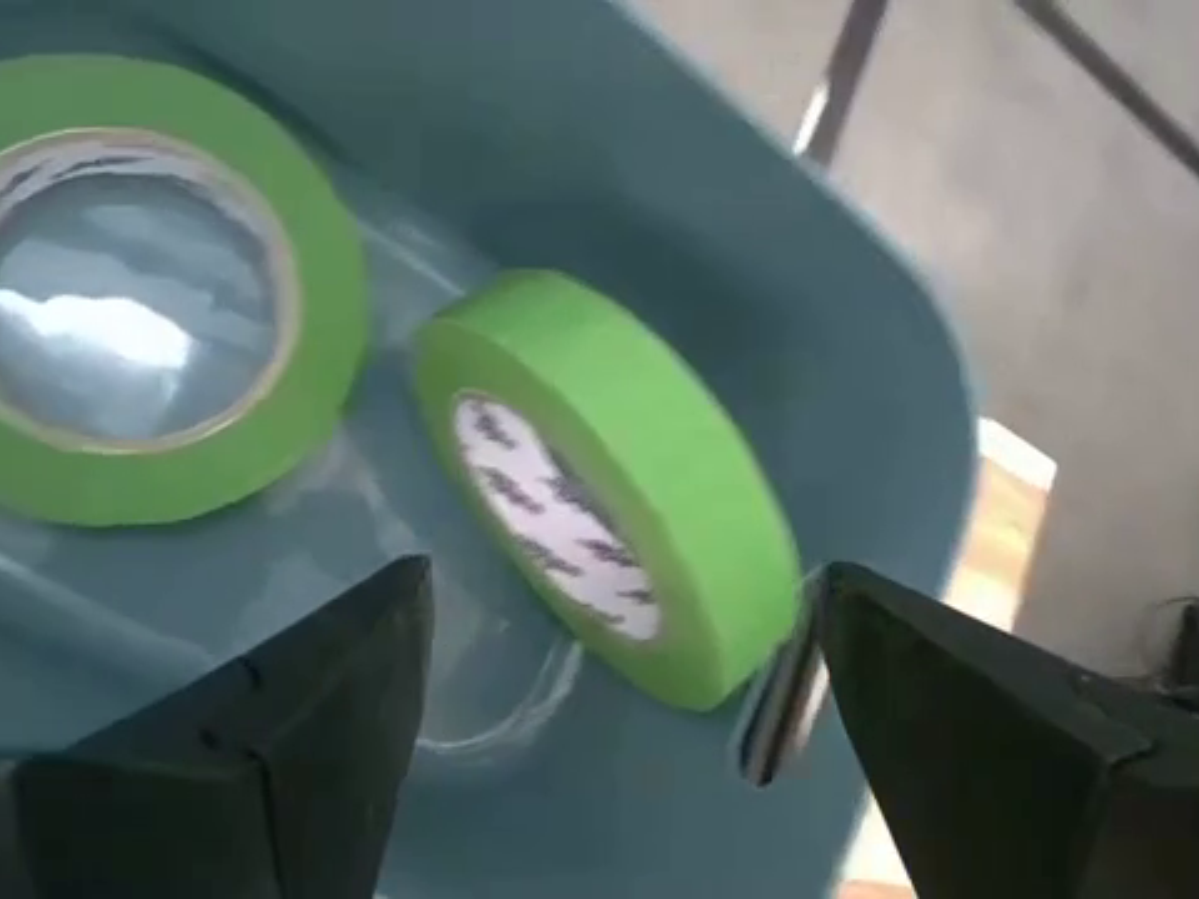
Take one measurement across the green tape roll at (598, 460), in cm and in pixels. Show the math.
Physical span ≈ 10.3 cm
Edge pixels: (479, 294), (753, 669)
Span in pixels = sqrt((753 - 479)^2 + (669 - 294)^2) = 464 px
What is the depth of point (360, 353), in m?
0.23
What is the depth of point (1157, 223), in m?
1.78
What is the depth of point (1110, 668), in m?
1.65
